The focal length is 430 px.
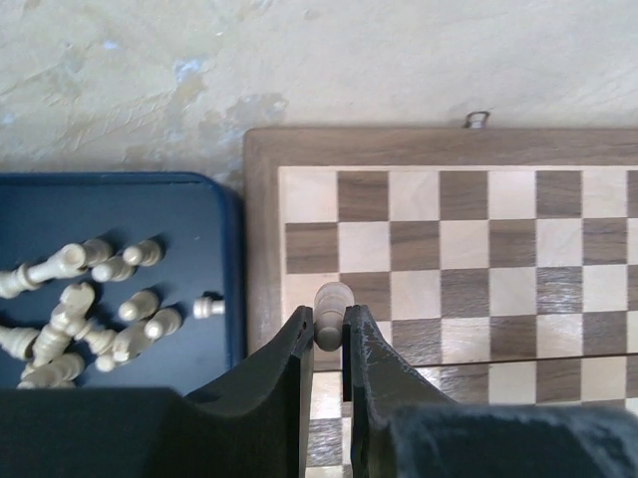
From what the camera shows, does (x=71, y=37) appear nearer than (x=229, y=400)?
No

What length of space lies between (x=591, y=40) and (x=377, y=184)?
0.607 ft

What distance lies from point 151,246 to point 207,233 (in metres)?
0.033

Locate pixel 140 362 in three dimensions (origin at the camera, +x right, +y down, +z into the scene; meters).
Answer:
(-0.111, 0.078, 0.278)

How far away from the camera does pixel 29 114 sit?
27.6 centimetres

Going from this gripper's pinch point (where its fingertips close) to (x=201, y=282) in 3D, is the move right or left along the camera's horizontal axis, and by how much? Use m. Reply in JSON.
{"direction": "left", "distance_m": 0.079}

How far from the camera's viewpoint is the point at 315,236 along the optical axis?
25.3 centimetres

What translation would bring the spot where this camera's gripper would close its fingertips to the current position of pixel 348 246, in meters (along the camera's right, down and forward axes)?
(0.011, -0.022, 0.105)

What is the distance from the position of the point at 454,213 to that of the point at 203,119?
0.166 m

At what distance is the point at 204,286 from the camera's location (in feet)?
0.907

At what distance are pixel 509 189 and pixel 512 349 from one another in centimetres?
9.9

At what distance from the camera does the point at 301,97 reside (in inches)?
10.87

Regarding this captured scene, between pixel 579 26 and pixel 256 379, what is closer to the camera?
pixel 256 379

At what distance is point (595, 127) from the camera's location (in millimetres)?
277

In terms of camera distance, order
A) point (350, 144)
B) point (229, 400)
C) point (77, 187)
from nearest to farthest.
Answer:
point (229, 400), point (350, 144), point (77, 187)

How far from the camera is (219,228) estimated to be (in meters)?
0.275

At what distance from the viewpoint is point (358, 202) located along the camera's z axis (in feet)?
0.830

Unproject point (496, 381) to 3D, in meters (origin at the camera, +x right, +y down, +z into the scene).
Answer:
(0.111, 0.089, 0.255)

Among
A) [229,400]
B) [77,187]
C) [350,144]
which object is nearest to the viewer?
[229,400]

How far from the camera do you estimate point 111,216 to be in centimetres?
27.5

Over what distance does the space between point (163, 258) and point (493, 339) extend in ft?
0.692

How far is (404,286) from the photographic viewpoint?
0.833 feet

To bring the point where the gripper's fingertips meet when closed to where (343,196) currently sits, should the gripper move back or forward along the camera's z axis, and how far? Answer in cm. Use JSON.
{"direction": "forward", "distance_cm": 10.5}

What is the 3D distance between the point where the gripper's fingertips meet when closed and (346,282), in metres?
0.107

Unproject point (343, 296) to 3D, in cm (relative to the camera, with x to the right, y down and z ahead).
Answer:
(1.0, 2.3, 17.1)

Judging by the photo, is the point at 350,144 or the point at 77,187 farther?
the point at 77,187

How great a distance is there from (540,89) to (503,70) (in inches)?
1.13
